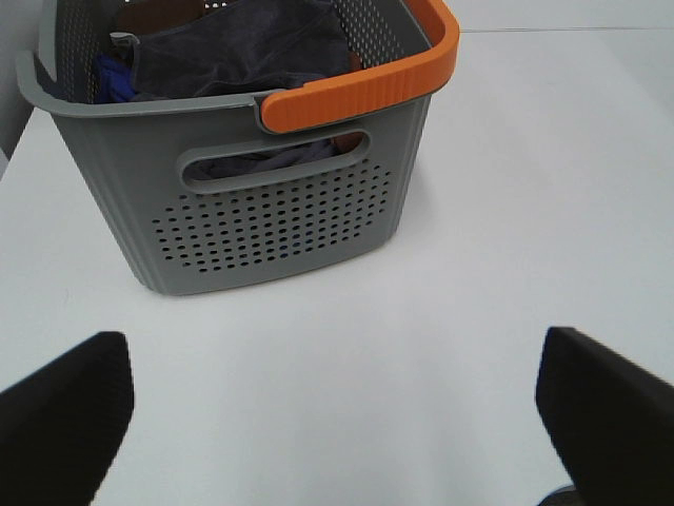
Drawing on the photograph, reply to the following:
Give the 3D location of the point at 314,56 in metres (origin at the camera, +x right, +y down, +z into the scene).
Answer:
(-0.021, -0.174, 0.524)

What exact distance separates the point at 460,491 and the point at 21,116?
22.97 inches

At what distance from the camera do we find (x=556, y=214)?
49.1 cm

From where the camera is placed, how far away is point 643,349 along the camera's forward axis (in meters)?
0.401

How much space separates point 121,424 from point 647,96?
0.687m

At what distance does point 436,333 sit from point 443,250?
0.278ft

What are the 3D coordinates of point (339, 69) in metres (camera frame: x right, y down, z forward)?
(0.005, -0.158, 0.513)

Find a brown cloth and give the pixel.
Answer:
(159,14)

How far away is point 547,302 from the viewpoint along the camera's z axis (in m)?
0.427

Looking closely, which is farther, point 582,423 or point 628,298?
point 628,298

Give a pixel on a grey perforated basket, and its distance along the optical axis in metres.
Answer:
(275, 211), 0.358 metres

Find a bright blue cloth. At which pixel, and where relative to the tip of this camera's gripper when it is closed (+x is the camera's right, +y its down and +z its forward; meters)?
(108,77), offset (-0.211, -0.174, 0.370)

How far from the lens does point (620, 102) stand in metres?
0.613

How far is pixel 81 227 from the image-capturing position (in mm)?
467

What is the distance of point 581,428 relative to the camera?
10.4 cm

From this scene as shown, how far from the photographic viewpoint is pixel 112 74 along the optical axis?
0.492 metres

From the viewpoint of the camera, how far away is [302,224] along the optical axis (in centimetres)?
37.9

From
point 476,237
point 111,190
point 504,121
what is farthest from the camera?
point 504,121

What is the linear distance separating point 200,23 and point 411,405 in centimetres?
43.3

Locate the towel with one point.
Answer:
(237,47)

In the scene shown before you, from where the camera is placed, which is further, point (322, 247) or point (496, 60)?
point (496, 60)
